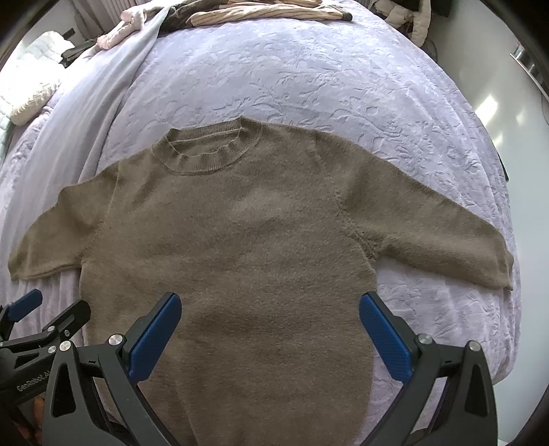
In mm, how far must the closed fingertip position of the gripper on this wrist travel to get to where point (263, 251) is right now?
102

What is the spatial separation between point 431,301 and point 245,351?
0.25 metres

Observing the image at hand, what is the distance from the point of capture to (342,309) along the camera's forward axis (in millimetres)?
218

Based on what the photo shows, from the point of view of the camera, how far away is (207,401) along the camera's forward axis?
188 mm

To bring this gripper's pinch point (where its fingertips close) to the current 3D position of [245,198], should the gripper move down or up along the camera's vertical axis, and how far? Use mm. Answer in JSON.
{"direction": "up", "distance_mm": 80}

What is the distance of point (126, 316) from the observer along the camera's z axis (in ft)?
0.70

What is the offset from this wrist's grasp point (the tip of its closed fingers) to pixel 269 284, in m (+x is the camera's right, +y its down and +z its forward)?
(-0.003, 0.017, 0.094)

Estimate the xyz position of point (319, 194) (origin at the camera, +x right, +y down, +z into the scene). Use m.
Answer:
(0.058, -0.049, 0.246)

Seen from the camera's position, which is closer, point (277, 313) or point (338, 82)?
point (277, 313)

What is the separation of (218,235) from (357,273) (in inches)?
6.53

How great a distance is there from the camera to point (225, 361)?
0.20m

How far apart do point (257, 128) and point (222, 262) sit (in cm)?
18.2

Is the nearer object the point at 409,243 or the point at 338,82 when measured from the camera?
the point at 409,243

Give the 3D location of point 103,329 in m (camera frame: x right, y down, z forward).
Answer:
(-0.237, 0.132, 0.205)

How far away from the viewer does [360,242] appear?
0.23 m

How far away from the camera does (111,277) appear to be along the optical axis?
224mm

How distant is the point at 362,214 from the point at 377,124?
18.2 cm

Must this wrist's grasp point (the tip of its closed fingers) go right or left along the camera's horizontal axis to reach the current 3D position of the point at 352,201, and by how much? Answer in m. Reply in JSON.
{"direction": "right", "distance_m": 0.100}

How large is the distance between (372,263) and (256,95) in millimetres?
302

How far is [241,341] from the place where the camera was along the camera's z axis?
0.21m

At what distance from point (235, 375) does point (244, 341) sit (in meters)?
0.04

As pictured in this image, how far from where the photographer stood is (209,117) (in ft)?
0.91

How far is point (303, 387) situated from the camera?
19.4cm

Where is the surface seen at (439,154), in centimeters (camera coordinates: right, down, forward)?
(30.6, -14.8, 27.0)
